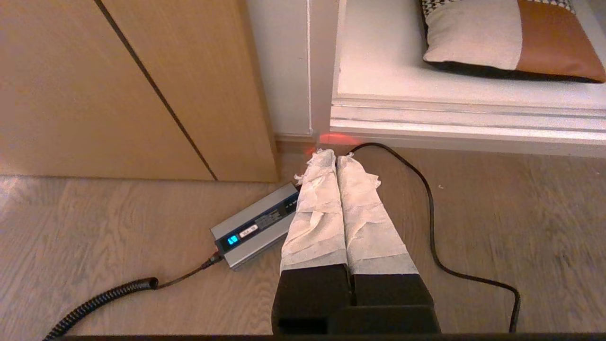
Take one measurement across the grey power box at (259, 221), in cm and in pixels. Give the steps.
Physical size: about 10.3 cm
Endpoints: (249, 206), (273, 243)
Apparent size = sqrt((273 - 249)^2 + (243 - 206)^2) = 44 px
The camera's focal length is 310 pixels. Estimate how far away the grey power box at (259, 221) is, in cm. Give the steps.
Depth = focal length * physical size / apparent size = 310 * 10.3 / 44 = 72.6 cm
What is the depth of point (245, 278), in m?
0.698
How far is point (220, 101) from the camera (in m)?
0.506
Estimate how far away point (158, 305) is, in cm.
67.7
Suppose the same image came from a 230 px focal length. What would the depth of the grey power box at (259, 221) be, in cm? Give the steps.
Depth = focal length * physical size / apparent size = 230 * 10.3 / 44 = 53.8 cm
